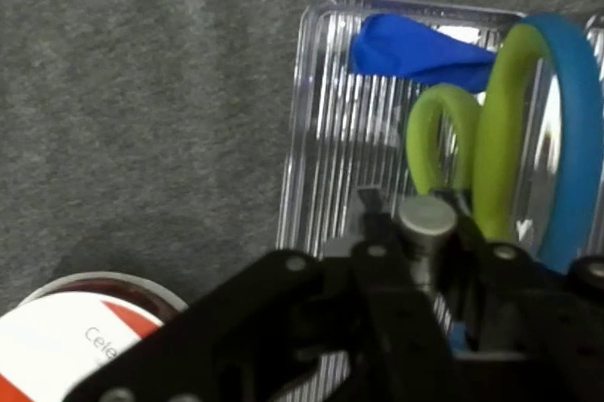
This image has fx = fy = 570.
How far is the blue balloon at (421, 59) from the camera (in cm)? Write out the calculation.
True size ~ 2.2 cm
Opposite edges: (417, 83), (427, 26)
Size in the image = sqrt((427 - 417)**2 + (83 - 26)**2) = 58 px
Distance from the camera = focal length * true size / size in the image = 570 * 2.2 / 58 = 21.6 cm
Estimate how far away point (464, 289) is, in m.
0.140
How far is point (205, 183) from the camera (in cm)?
23.7
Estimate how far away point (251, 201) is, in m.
0.238
